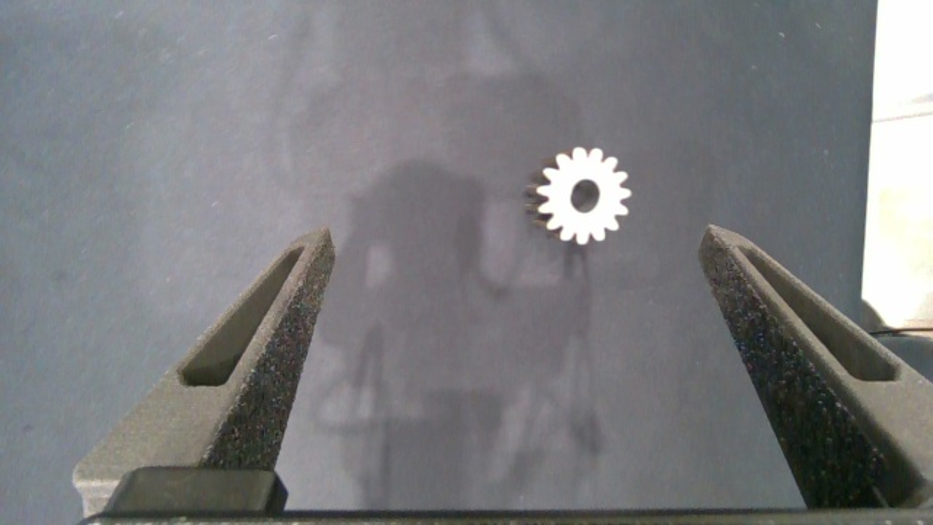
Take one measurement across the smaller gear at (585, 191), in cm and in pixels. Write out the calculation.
Physical size ≈ 4.1 cm
Endpoints: (559, 231), (608, 158)
Apparent size = √((608 - 559)² + (231 - 158)²) = 88 px
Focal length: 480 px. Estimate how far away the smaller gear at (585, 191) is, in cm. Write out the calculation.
Distance from the camera = focal length × physical size / apparent size = 480 × 4.1 / 88 = 22.4 cm
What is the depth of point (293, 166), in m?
0.208
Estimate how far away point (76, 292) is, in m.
0.202
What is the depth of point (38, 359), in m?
0.204
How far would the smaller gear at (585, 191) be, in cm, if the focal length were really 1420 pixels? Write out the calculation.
Distance from the camera = focal length × physical size / apparent size = 1420 × 4.1 / 88 = 66.2 cm
